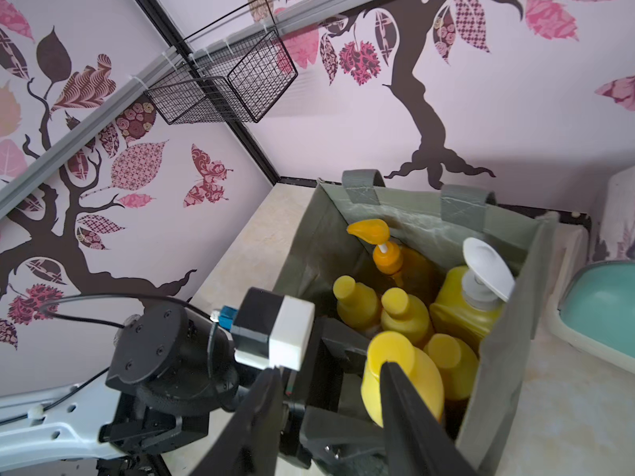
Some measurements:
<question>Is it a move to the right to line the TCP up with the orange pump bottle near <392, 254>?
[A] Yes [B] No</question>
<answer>[A] Yes</answer>
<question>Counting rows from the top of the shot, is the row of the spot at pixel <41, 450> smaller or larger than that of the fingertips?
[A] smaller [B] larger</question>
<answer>[B] larger</answer>
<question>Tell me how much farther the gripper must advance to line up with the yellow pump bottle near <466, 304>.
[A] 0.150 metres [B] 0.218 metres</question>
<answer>[A] 0.150 metres</answer>
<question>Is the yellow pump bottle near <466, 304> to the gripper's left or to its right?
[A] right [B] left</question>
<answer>[A] right</answer>
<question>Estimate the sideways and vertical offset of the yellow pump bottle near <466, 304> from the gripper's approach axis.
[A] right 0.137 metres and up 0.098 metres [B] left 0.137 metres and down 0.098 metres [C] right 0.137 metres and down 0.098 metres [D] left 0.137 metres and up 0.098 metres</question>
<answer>[C] right 0.137 metres and down 0.098 metres</answer>
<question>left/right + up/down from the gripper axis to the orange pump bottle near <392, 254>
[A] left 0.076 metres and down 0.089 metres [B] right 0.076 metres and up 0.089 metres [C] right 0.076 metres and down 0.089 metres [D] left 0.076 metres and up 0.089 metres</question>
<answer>[C] right 0.076 metres and down 0.089 metres</answer>
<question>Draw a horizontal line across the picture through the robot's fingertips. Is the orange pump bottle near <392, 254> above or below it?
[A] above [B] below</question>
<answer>[A] above</answer>
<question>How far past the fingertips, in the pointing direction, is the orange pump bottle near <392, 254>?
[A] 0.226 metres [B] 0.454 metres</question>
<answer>[A] 0.226 metres</answer>
